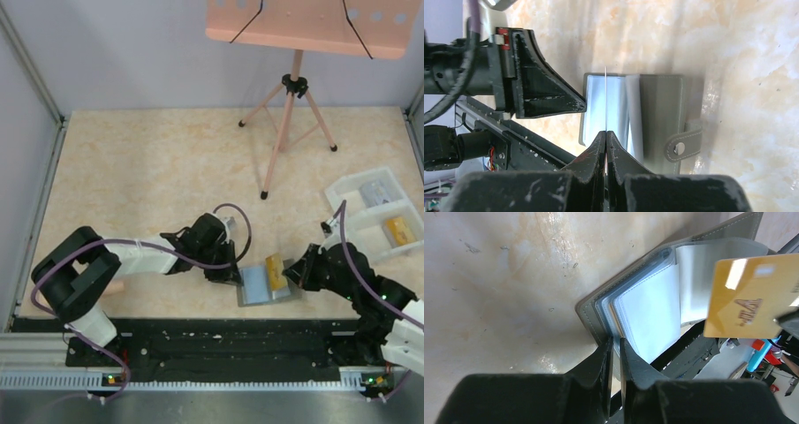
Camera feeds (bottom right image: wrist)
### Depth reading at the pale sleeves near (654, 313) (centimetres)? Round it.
15cm.

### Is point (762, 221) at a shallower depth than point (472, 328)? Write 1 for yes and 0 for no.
0

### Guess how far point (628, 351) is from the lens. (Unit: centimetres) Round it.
11cm.

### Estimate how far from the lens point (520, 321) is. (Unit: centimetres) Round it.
10cm.

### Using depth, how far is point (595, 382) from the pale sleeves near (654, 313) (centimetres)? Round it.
10cm.

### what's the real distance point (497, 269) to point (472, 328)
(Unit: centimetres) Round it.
3cm.

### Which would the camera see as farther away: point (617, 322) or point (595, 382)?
Point (617, 322).

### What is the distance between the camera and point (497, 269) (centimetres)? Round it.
8cm.

